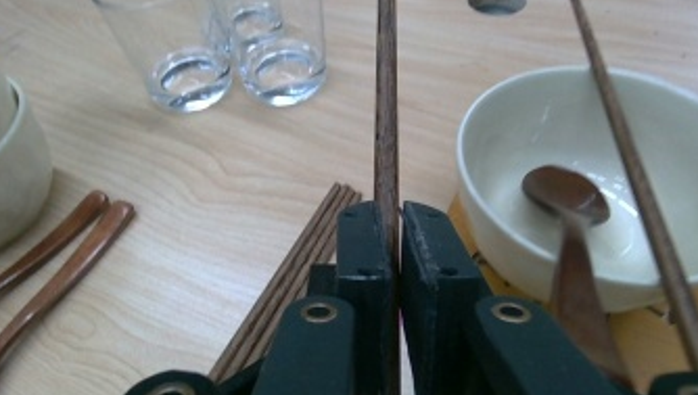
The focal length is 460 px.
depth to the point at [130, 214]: 275 millimetres
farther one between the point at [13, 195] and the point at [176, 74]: The point at [176, 74]
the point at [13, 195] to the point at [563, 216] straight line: 280 millimetres
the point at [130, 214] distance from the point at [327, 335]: 248 millimetres
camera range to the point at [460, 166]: 188 millimetres
